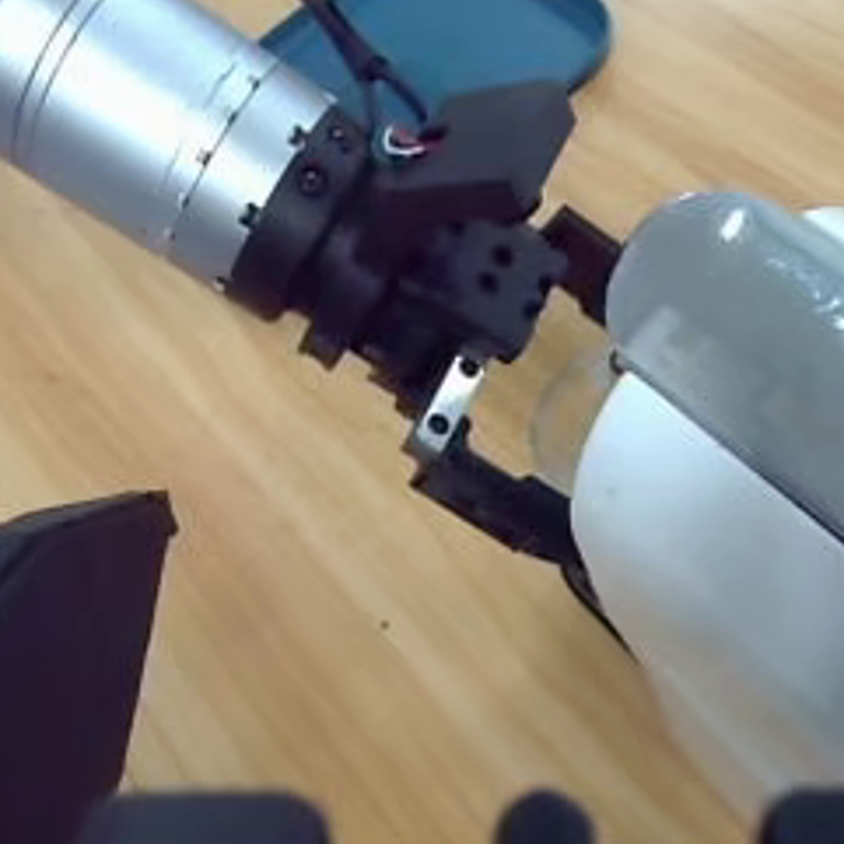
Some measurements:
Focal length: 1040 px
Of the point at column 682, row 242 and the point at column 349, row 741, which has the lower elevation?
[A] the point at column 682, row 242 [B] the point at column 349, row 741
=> [B] the point at column 349, row 741
